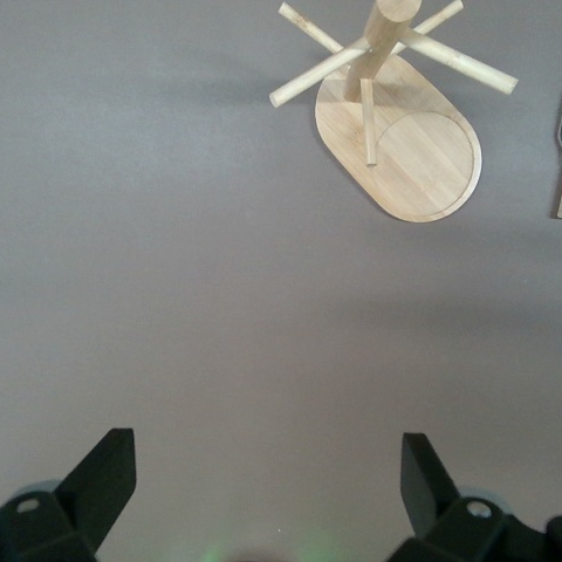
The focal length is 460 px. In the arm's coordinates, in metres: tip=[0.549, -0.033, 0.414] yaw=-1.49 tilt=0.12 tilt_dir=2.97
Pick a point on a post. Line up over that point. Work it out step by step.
Post: pixel (383, 34)
Going straight down, the gripper lands at: (299, 268)
Error right in the image ≈ 0.061 m
Error up in the image ≈ 0.187 m
Image right, in the arm's axes = (cos(yaw), sin(yaw)) = (cos(-1.49), sin(-1.49)) = (0.081, -0.997)
Image up, in the arm's axes = (-sin(yaw), cos(yaw)) = (0.997, 0.081)
Move = error right × image right + error up × image up = 0.061 × (0.081, -0.997) + 0.187 × (0.997, 0.081) = (0.191, -0.046) m
Goal = tip + move = (0.549, -0.033) + (0.191, -0.046) = (0.740, -0.079) m
Length of the move = √(0.191² + (-0.046)²) = 0.196 m
Lined up already (within 0.02 m)? 0.196 ≥ 0.02, so no
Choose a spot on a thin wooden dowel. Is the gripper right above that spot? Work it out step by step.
Thin wooden dowel: pixel (446, 55)
Going straight down, the gripper lands at: (299, 268)
Error right in the image ≈ 0.100 m
Error up in the image ≈ 0.174 m
Image right, in the arm's axes = (cos(yaw), sin(yaw)) = (cos(-1.49), sin(-1.49)) = (0.081, -0.997)
Image up, in the arm's axes = (-sin(yaw), cos(yaw)) = (0.997, 0.081)
Move = error right × image right + error up × image up = 0.100 × (0.081, -0.997) + 0.174 × (0.997, 0.081) = (0.182, -0.086) m
Goal = tip + move = (0.549, -0.033) + (0.182, -0.086) = (0.731, -0.119) m
Length of the move = √(0.182² + (-0.086)²) = 0.201 m
Lined up (within 0.02 m)? 0.201 ≥ 0.02, so no
